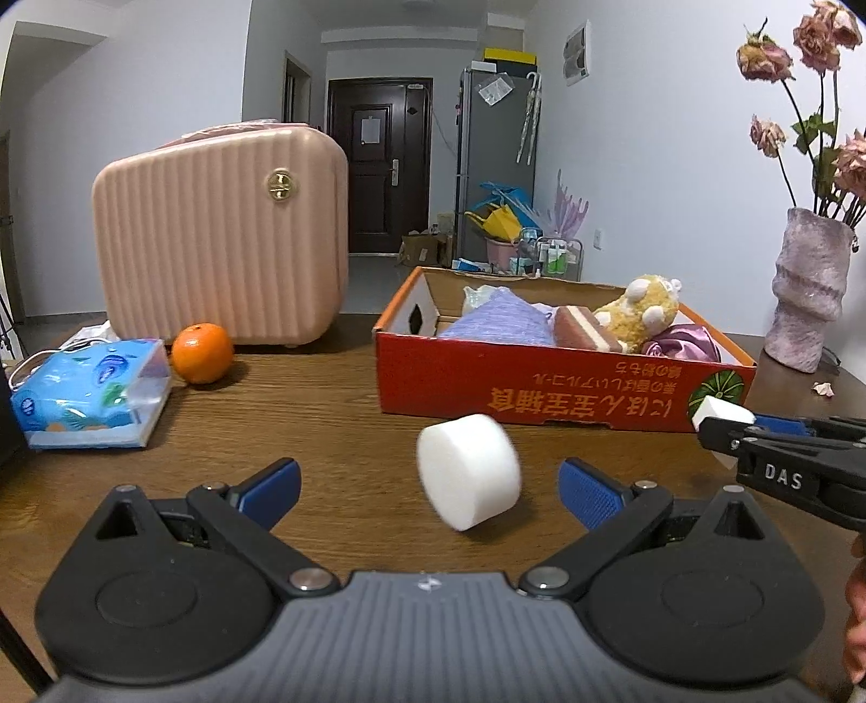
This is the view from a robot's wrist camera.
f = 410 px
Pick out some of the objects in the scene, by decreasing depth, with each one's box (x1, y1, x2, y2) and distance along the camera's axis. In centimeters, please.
gray refrigerator: [455, 69, 535, 262]; 254.4 cm
pink suitcase: [93, 122, 348, 346]; 35.1 cm
orange fruit: [171, 323, 234, 384]; 33.0 cm
yellow plush toy: [594, 275, 681, 353]; 32.0 cm
purple cloth: [438, 287, 556, 347]; 31.5 cm
purple cloth: [642, 324, 721, 363]; 30.5 cm
red cardboard box: [374, 268, 756, 432]; 30.1 cm

